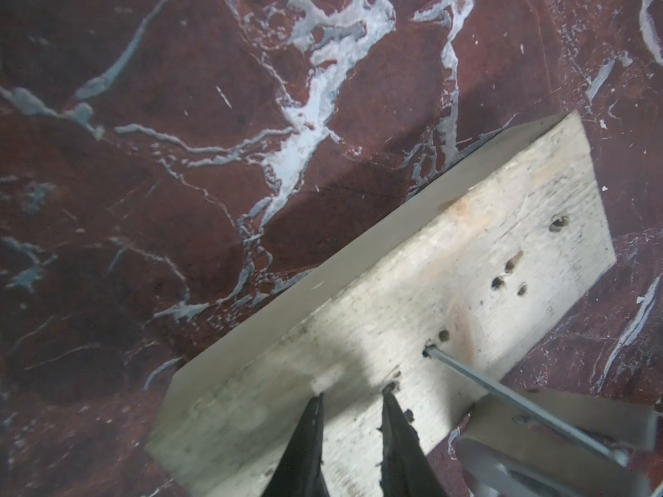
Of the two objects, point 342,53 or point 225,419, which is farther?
point 342,53

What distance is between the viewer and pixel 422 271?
0.103m

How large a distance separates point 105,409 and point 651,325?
1.222 feet

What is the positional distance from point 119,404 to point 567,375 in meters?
0.270

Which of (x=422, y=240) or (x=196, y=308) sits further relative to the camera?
(x=196, y=308)

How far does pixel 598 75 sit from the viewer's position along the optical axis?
16.7 centimetres

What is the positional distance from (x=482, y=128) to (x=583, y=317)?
0.507ft

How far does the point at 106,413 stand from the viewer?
0.118 meters

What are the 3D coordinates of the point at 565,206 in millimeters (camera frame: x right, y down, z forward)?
(106, -18, 119)

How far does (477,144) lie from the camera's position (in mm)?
149

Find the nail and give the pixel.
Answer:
(492,389)

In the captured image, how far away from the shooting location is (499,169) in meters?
0.108

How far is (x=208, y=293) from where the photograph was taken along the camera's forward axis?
12.2 centimetres

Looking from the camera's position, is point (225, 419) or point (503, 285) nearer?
point (225, 419)

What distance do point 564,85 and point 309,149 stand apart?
0.165 m

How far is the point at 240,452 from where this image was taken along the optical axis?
0.095 metres

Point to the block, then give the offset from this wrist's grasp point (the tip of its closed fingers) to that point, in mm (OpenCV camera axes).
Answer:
(384, 322), offset (12, -25, 6)

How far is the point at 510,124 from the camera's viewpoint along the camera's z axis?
153 mm

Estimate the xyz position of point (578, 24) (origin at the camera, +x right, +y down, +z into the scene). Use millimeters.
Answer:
(150, -127, 158)
